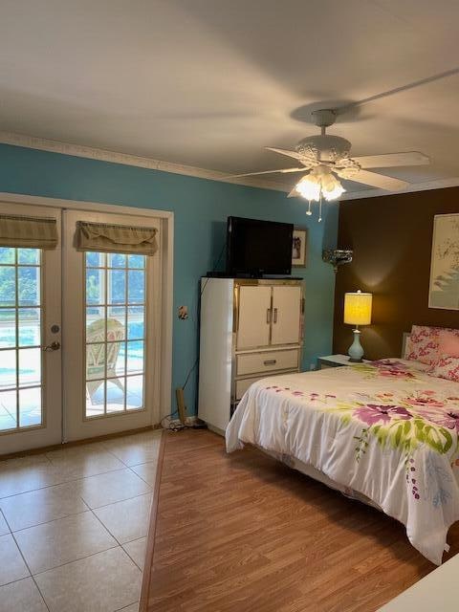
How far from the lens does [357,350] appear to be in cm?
480

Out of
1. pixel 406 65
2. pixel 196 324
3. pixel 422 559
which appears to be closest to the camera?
pixel 406 65

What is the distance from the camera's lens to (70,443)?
3.85 meters

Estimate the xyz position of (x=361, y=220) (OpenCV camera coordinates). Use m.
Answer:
(1.47, -0.95, 5.11)

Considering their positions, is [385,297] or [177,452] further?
[385,297]

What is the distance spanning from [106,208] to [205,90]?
172 centimetres

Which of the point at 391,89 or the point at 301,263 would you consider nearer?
the point at 391,89

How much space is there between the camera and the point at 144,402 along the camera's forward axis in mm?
4266

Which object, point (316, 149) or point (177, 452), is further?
point (177, 452)

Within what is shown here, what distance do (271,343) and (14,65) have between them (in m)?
2.92

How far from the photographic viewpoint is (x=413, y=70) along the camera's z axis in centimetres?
207

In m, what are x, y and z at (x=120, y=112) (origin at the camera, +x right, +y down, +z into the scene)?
(-0.66, -1.17, 2.78)

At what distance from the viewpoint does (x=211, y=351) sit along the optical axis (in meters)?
4.24

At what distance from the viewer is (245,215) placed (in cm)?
465

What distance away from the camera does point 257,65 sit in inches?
81.8

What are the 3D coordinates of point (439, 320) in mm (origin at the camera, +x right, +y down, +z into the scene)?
(2019, 143, 4418)

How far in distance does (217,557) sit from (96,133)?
2.81 m

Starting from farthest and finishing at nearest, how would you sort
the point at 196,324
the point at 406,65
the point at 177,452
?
1. the point at 196,324
2. the point at 177,452
3. the point at 406,65

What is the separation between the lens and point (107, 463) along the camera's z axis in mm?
3535

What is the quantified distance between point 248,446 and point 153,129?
2654mm

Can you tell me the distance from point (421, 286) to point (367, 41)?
316cm

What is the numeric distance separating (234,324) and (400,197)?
2266mm

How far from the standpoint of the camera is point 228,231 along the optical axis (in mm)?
4199
